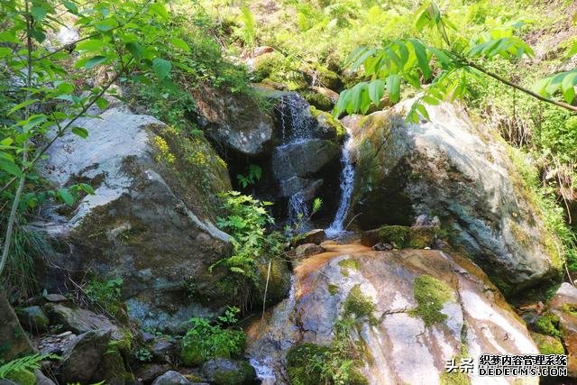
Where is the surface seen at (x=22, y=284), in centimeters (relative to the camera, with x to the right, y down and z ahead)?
(-226, 78, 334)

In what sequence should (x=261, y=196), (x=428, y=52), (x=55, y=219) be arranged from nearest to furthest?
(x=428, y=52) < (x=55, y=219) < (x=261, y=196)

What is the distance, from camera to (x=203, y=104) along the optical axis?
6816 millimetres

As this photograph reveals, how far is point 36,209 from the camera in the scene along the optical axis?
4035 millimetres

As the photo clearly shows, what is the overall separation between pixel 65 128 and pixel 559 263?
7565 mm

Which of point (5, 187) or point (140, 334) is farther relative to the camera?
point (140, 334)

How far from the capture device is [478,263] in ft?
20.8

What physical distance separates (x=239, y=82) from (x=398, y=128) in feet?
9.83

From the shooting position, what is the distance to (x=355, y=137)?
8.47 meters

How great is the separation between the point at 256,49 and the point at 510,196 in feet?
22.9

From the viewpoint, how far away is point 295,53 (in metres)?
10.6

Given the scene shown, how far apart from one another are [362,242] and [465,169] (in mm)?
2097

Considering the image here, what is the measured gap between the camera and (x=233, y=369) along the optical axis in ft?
12.6

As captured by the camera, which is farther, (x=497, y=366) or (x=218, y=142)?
(x=218, y=142)

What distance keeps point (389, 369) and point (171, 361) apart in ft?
7.21

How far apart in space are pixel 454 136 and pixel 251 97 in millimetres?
3762

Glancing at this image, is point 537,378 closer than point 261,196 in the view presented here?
Yes

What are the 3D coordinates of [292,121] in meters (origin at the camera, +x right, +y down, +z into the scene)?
(0.08, -1.47, 8.09)

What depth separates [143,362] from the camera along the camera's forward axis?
11.7 feet

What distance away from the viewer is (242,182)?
23.6 feet

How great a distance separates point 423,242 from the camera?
6.02m

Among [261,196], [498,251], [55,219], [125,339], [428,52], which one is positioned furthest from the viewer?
[261,196]

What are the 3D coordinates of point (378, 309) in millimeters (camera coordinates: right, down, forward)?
(1046, 1367, 4574)
